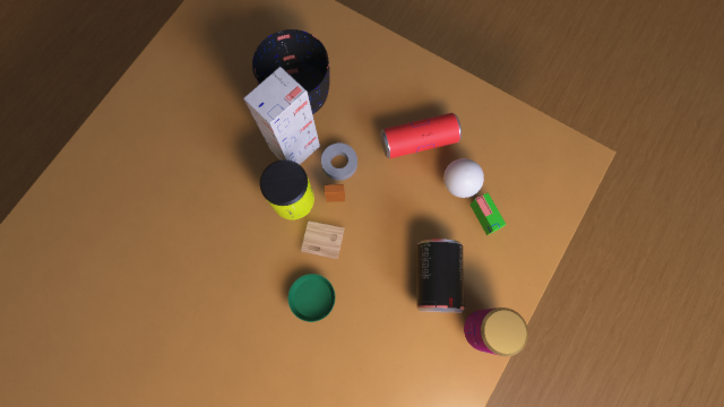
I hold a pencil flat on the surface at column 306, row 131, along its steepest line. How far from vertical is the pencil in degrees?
0
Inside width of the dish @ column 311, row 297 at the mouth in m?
0.074
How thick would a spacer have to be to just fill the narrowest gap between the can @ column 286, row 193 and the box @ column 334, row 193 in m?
0.021
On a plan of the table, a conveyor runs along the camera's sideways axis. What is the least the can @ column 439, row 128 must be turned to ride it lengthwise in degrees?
14
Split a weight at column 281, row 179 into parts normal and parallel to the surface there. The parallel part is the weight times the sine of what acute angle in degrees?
0
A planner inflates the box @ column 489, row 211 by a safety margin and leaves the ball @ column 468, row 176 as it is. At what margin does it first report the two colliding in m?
0.008
